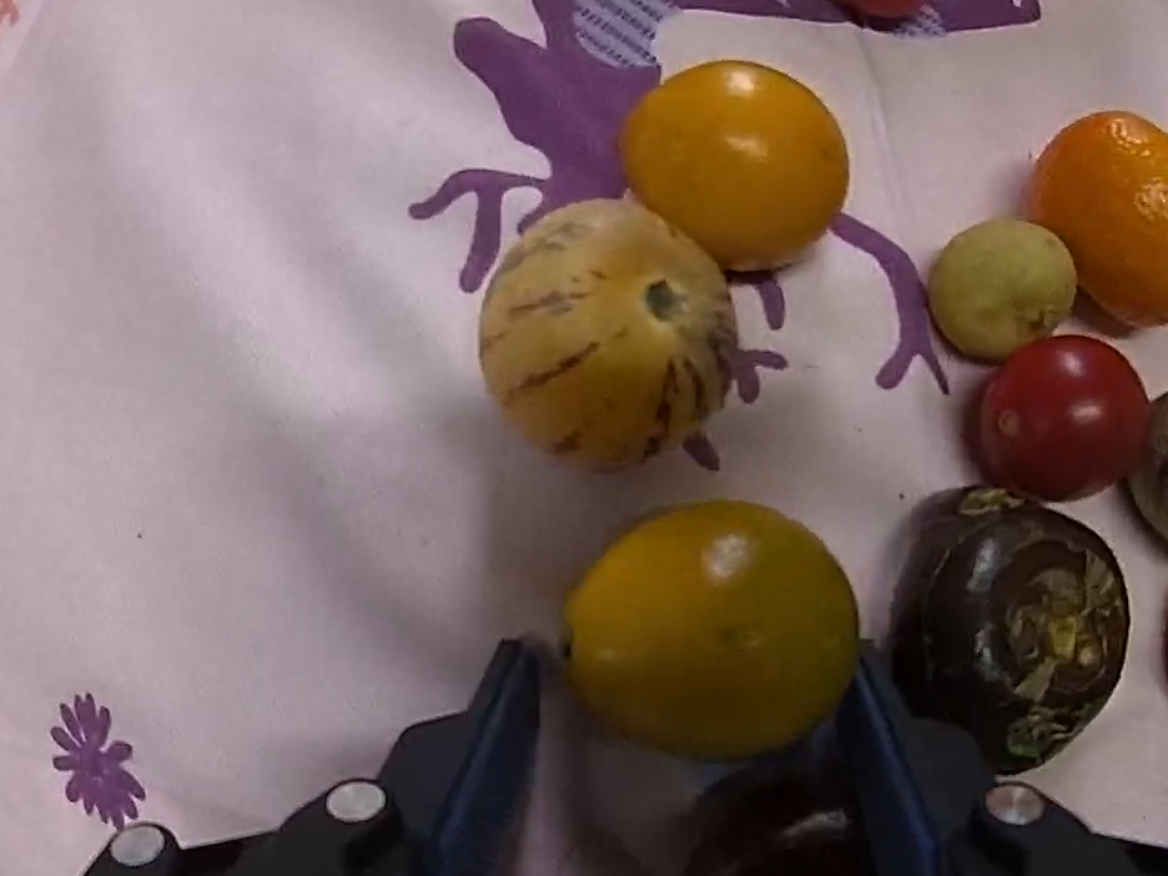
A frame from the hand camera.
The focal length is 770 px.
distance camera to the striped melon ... 4 inches.
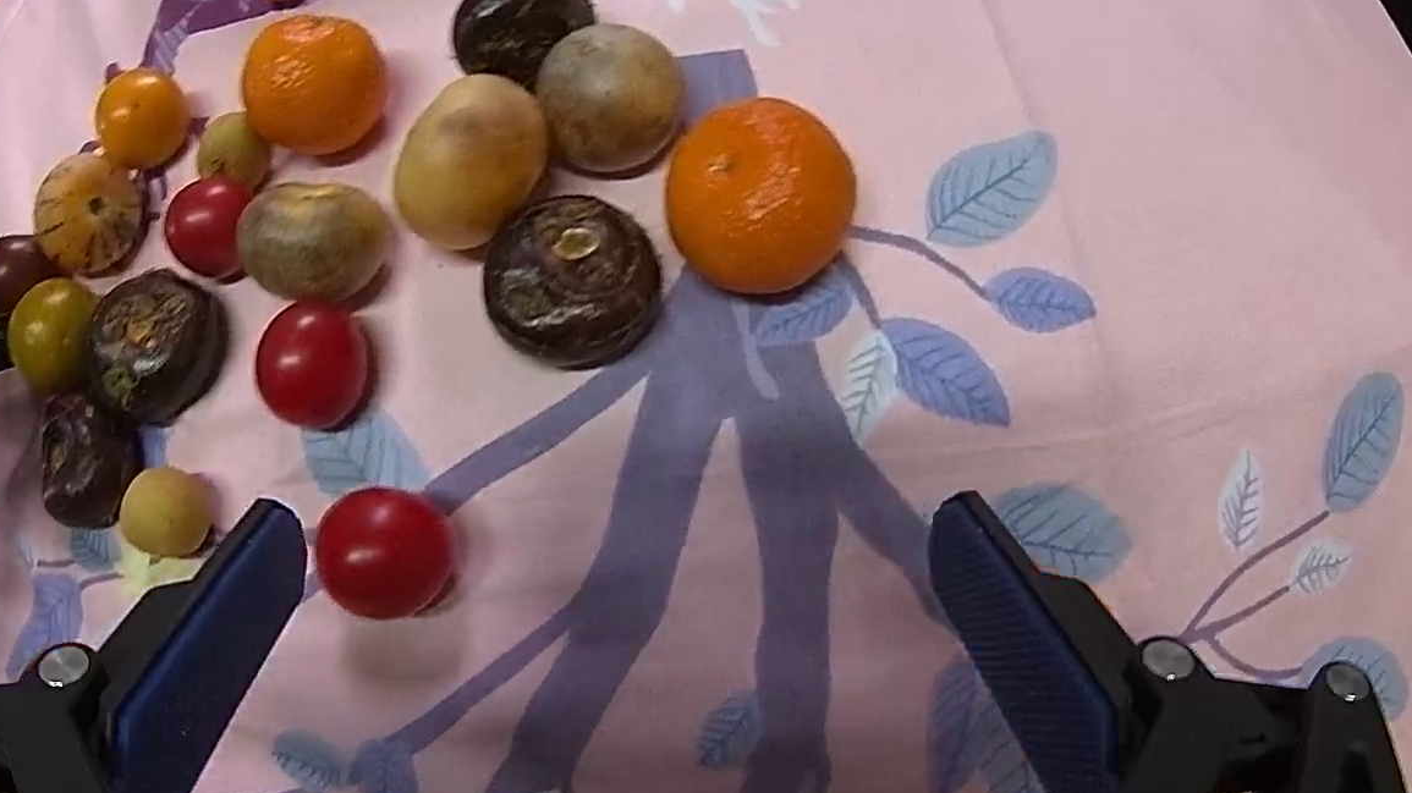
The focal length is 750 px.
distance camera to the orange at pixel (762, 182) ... 6 inches.
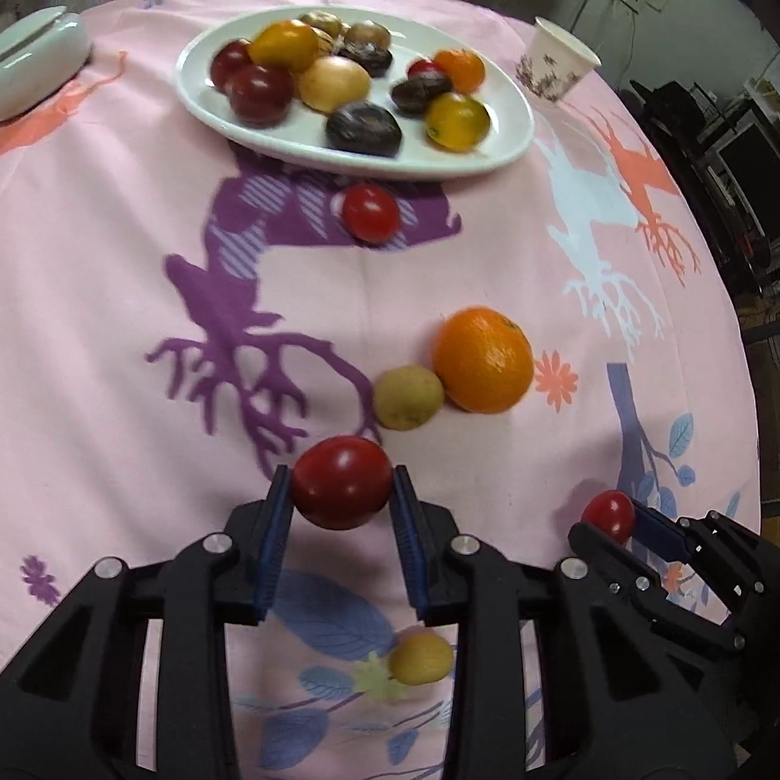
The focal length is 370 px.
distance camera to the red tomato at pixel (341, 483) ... 4 inches.
